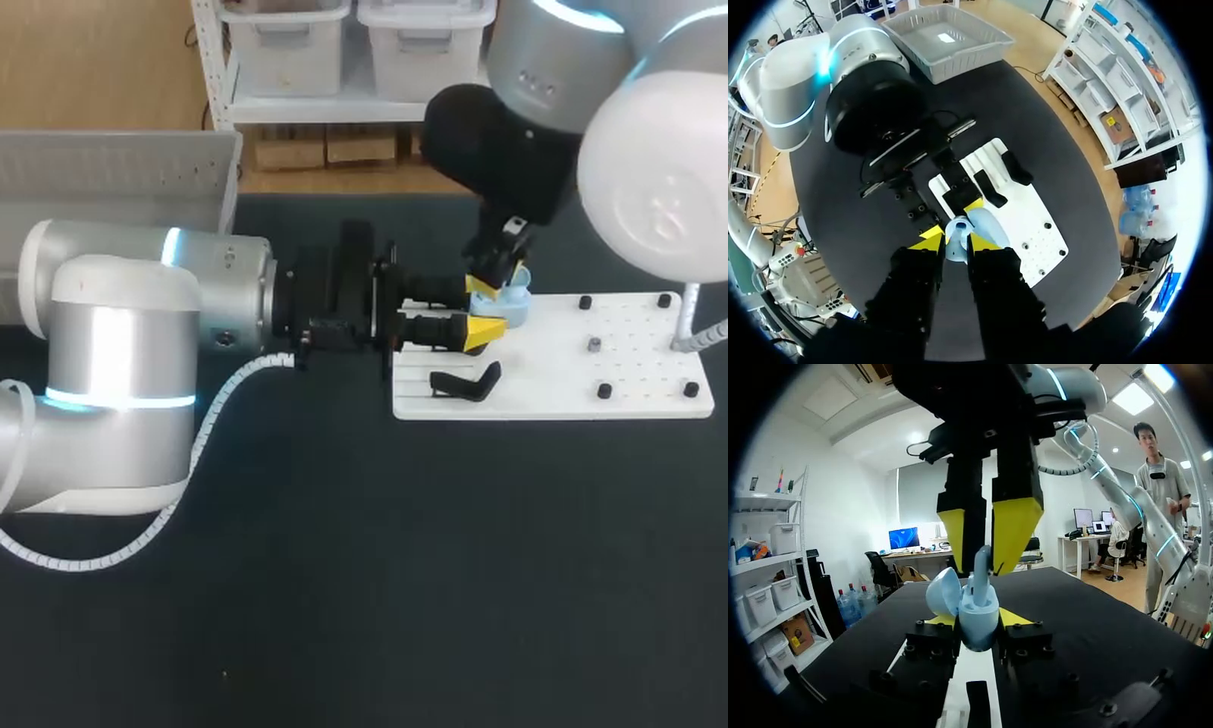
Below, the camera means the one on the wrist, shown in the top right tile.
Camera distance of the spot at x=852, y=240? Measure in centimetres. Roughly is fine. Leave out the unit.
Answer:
25
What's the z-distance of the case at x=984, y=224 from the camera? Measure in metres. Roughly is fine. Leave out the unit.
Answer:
0.12
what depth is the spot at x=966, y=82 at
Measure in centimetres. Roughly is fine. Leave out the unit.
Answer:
32
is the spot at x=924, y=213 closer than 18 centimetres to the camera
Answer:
yep
